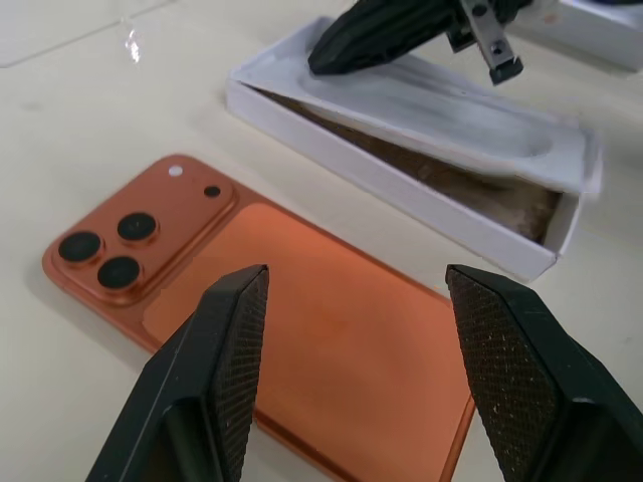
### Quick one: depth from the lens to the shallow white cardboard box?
0.187 m

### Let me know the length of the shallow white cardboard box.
0.181 m

